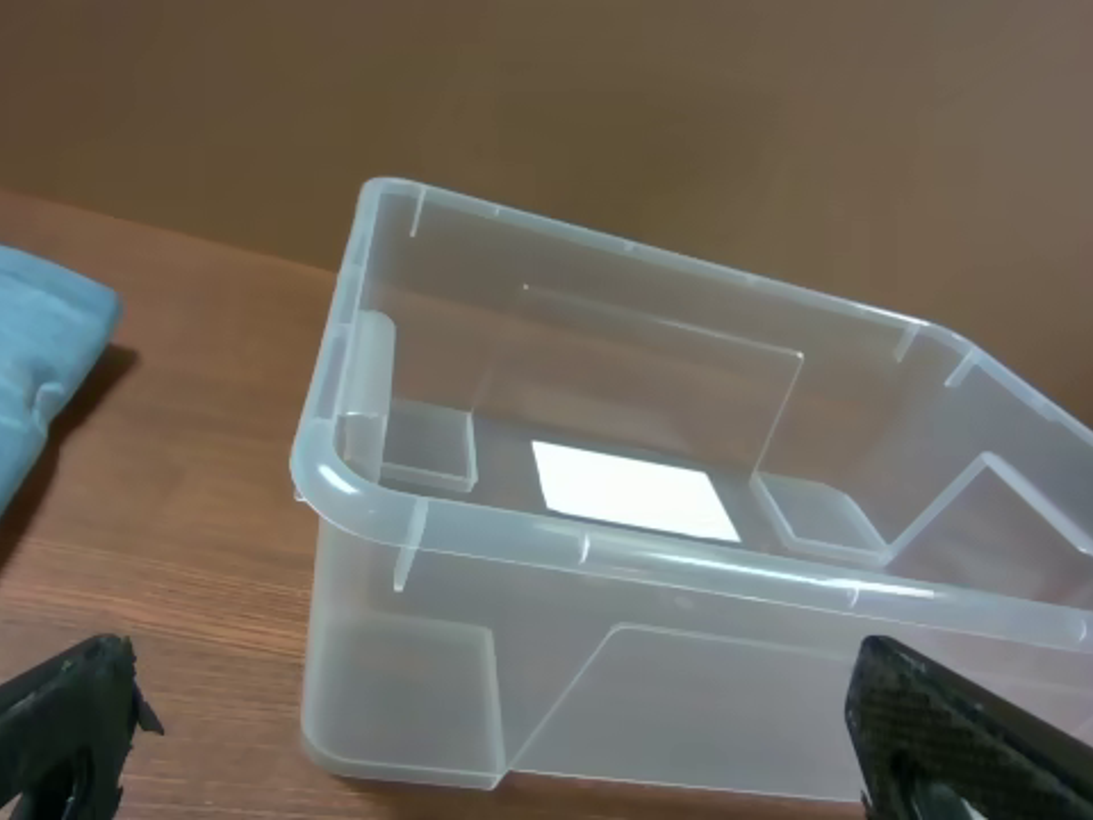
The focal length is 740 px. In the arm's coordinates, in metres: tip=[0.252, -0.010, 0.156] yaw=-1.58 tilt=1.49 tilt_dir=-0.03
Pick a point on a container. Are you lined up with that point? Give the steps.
Container: at (679, 663)
Spot straight below the gripper: below the picture
Offset right in the picture ≈ 0.079 m
Offset up in the picture ≈ 0.084 m
Picture right, in the arm's axes = (cos(yaw), sin(yaw)) = (cos(-1.58), sin(-1.58)) = (-0.009, -1.000)
Picture up, in the arm's axes = (-sin(yaw), cos(yaw)) = (1.000, -0.009)
Move = offset right × picture right + offset up × picture up = 0.079 × (-0.009, -1.000) + 0.084 × (1.000, -0.009) = (0.083, -0.080) m
New position = tip + move = (0.252, -0.010) + (0.083, -0.080) = (0.335, -0.090) m
Distance to move = √(0.083² + (-0.080)²) = 0.115 m
Lined up (within 0.02 m)? 0.115 ≥ 0.02, so no
